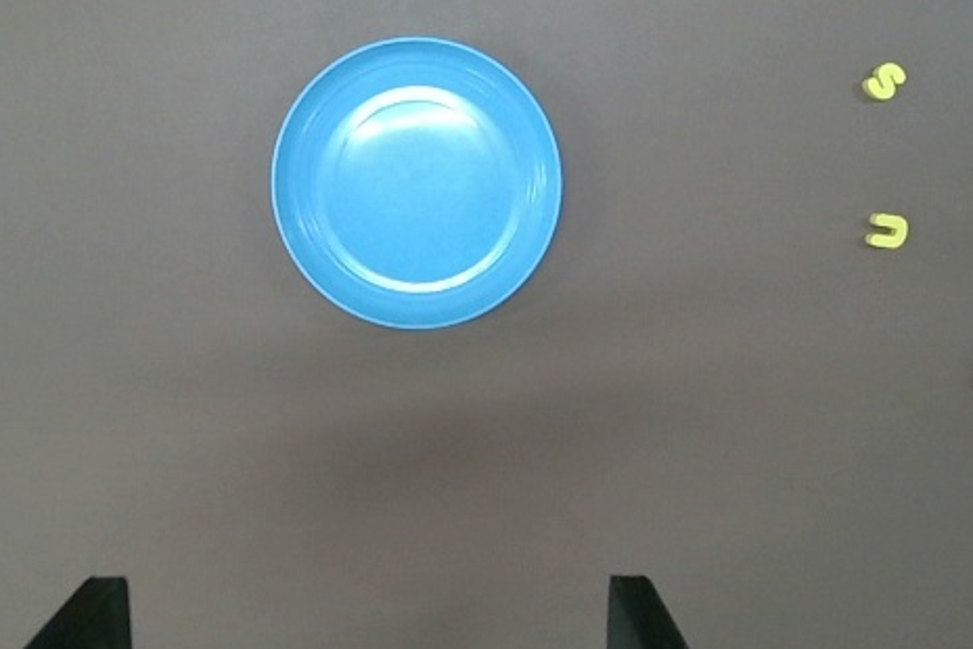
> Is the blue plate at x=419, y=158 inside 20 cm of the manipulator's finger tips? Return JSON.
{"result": false}
